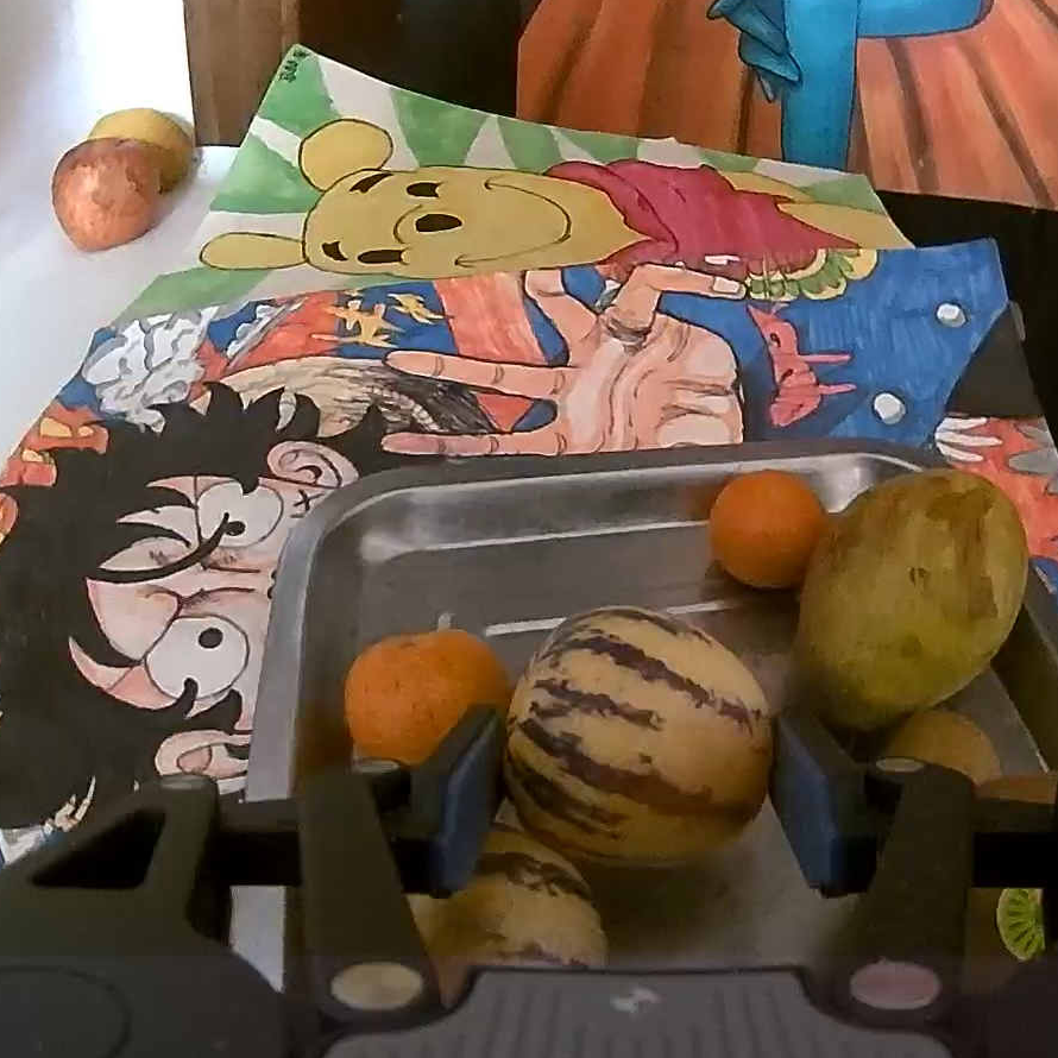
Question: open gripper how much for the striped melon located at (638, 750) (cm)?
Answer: 4.1 centimeters

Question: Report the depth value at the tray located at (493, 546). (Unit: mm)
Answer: 248 millimeters

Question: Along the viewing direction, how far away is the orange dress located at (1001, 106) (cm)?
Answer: 73.1 centimeters

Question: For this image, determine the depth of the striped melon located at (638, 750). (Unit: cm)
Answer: 12.5 centimeters

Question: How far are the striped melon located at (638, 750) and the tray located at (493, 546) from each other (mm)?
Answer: 131 millimeters

